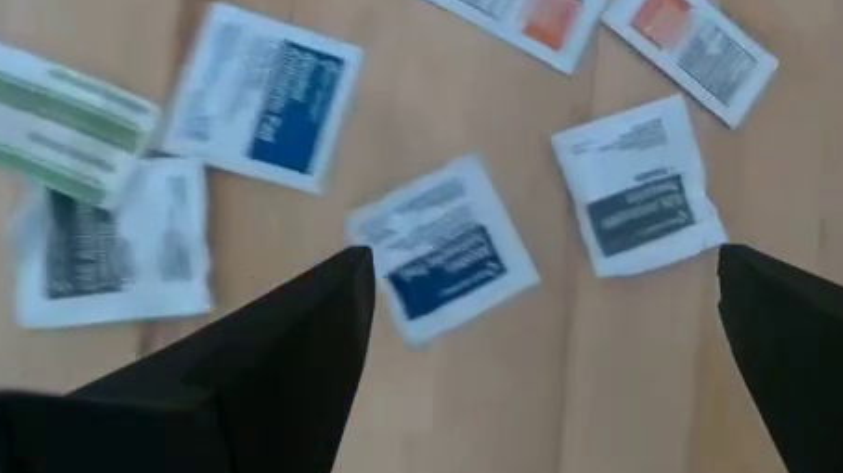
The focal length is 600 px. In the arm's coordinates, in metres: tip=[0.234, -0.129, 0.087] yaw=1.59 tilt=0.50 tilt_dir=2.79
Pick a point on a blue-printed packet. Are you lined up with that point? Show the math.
Blue-printed packet: at (437, 230)
Where the gripper would land: (475, 261)
Offset right in the image ~ -0.013 m
Offset up in the image ~ 0.010 m
Image right, in the arm's axes = (cos(yaw), sin(yaw)) = (cos(1.59), sin(1.59)) = (-0.019, 1.000)
Image up, in the arm's axes = (-sin(yaw), cos(yaw)) = (-1.000, -0.019)
Move = offset right * image right + offset up * image up = -0.013 * (-0.019, 1.000) + 0.010 * (-1.000, -0.019) = (-0.010, -0.013) m
Target = tip + move = (0.234, -0.129) + (-0.010, -0.013) = (0.224, -0.142) m
Length of the move = sqrt((-0.010)**2 + (-0.013)**2) = 0.016 m
Lined up (within 0.02 m)? 0.016 < 0.02, so yes
